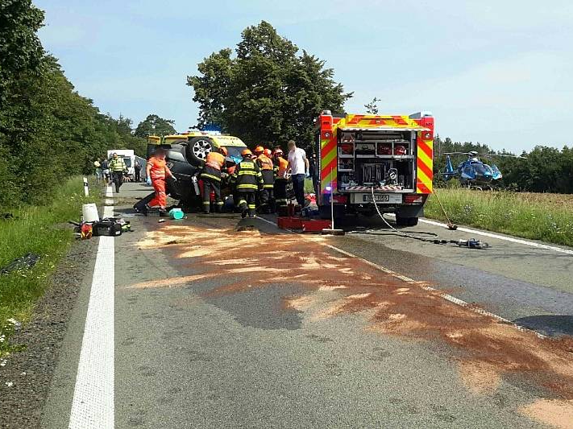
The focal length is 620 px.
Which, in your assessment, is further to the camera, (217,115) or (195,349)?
(217,115)

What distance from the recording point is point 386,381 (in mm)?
4020

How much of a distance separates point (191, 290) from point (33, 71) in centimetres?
1312

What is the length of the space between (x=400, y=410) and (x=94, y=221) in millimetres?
9694

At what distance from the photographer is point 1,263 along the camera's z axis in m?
8.21

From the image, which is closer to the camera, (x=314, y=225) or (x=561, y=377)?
(x=561, y=377)

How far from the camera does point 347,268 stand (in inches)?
314

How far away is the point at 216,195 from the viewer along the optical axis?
16.1 metres

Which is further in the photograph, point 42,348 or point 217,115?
point 217,115

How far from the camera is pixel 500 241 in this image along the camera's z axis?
11047mm

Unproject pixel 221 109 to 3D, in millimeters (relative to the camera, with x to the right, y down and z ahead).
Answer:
(-4916, -7957, 46913)

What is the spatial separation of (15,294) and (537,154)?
51.8 metres

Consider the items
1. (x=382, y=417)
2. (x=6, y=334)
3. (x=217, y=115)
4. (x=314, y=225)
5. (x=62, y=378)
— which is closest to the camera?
(x=382, y=417)

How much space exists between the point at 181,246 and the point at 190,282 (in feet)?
10.4

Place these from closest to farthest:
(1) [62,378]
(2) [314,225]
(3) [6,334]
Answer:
(1) [62,378] < (3) [6,334] < (2) [314,225]

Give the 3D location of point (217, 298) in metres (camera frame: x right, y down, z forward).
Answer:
(-0.71, 0.86, 6.42)

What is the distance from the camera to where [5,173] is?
14.3 m

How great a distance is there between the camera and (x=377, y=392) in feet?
12.6

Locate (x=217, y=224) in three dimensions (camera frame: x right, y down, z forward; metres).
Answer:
(-1.52, 0.23, 13.78)

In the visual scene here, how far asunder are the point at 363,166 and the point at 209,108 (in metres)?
35.9

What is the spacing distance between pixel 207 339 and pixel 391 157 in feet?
27.8

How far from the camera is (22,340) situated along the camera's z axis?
16.6 ft

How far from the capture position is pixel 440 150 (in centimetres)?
1305
